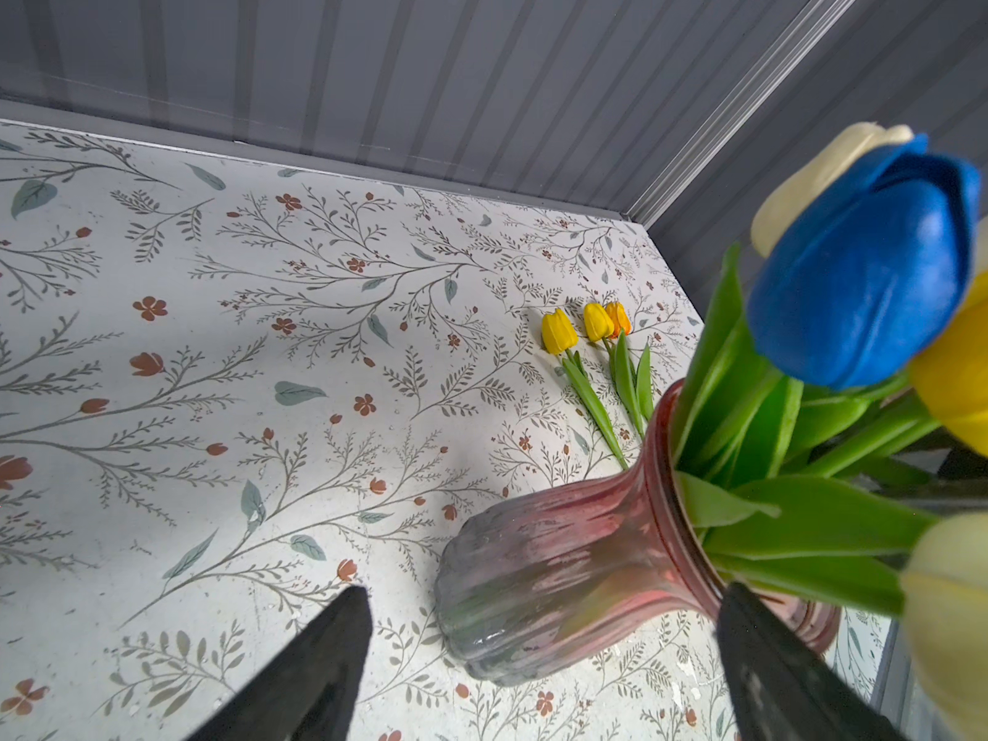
Q: In this wrist-cam shot, is the blue tulip at <866, 273> right of the fingers?
A: yes
Q: How far must the jaws travel forward to reach the level of the vase at <577, 559>? Tell me briefly.
A: It's 2.7 in.
Q: In this picture, the vase at <577, 559> is left of the gripper or right? Tell me briefly.
A: Right, as far as I can tell.
Q: Self-check: in my camera frame, up or down to aim at the blue tulip at <866, 273>? Tell me briefly.
A: The gripper should go up.
Q: Camera distance of the blue tulip at <866, 273>? Tell me briefly.
A: Around 2.8 in.
